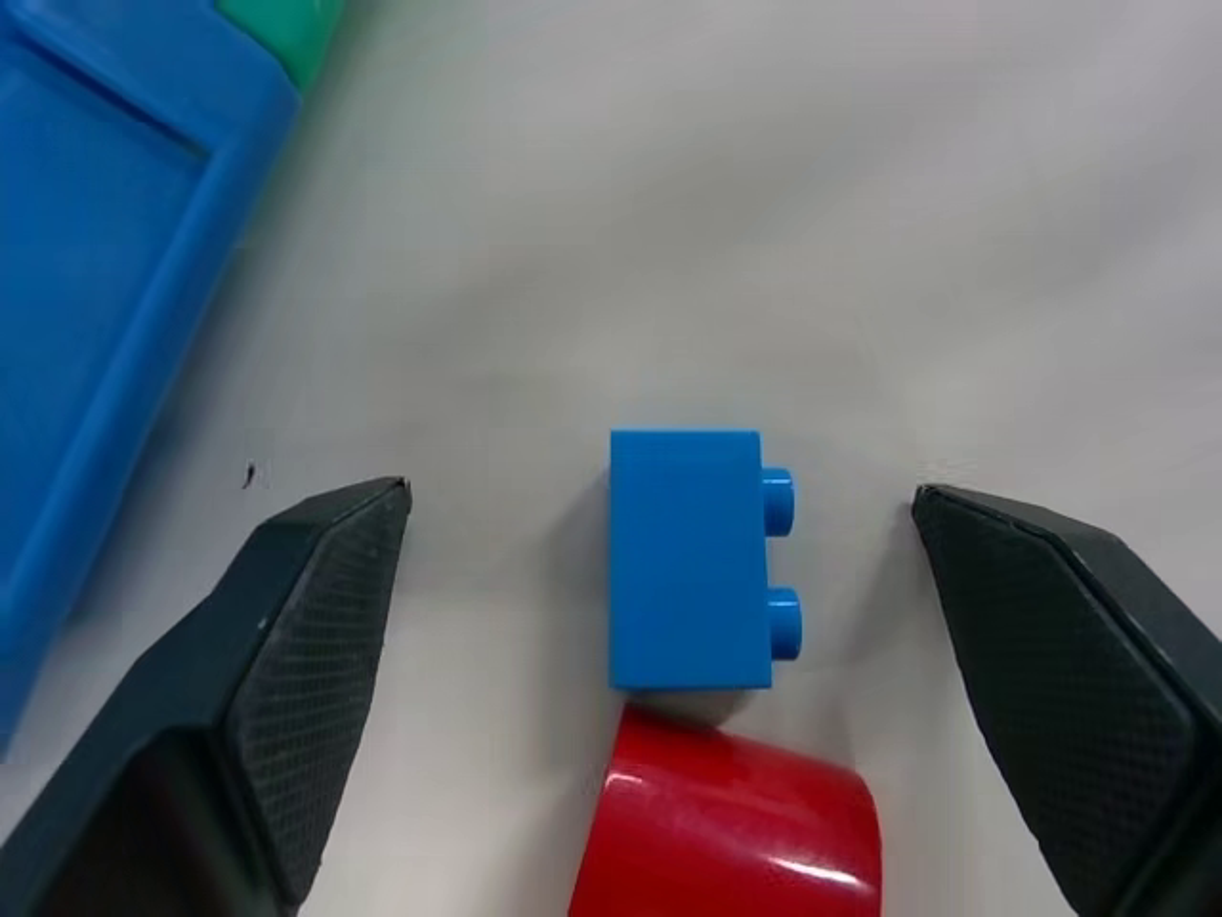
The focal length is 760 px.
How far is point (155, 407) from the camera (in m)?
0.089
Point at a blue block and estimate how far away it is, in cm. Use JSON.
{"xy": [680, 560], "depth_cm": 8.6}
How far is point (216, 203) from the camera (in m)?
0.088
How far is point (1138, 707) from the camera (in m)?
0.062
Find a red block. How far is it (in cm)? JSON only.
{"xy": [736, 833], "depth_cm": 8.1}
